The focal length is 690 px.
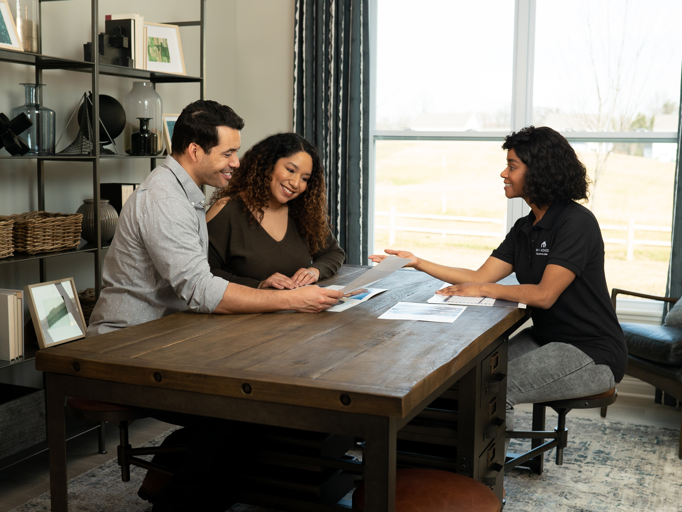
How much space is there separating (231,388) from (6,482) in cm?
181

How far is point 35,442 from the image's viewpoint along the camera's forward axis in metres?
2.85

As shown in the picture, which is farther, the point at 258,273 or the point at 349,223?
the point at 349,223

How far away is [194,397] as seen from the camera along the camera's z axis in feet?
4.89

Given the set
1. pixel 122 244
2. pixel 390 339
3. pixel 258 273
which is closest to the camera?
pixel 390 339

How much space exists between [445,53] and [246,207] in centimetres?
233

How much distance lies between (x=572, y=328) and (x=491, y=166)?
2.13 m

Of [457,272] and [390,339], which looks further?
[457,272]

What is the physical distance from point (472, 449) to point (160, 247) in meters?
1.09

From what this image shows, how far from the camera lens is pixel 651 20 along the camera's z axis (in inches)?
155

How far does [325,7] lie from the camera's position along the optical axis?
14.6 ft

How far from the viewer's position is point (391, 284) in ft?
8.99

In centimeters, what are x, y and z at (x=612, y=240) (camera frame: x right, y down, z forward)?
(166, -10, 423)

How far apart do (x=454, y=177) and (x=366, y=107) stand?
0.73 m

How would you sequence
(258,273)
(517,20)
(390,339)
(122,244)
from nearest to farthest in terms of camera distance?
1. (390,339)
2. (122,244)
3. (258,273)
4. (517,20)

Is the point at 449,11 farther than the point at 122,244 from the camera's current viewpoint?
Yes

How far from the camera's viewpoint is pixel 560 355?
7.84 ft

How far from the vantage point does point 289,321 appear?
1988mm

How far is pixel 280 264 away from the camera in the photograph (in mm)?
2685

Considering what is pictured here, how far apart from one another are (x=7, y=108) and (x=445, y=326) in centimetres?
222

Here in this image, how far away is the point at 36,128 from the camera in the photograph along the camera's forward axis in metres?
2.87

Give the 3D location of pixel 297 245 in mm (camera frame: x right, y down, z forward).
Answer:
(-177, -43, 2791)

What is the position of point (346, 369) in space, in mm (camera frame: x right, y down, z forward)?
(12, 246, 1494)
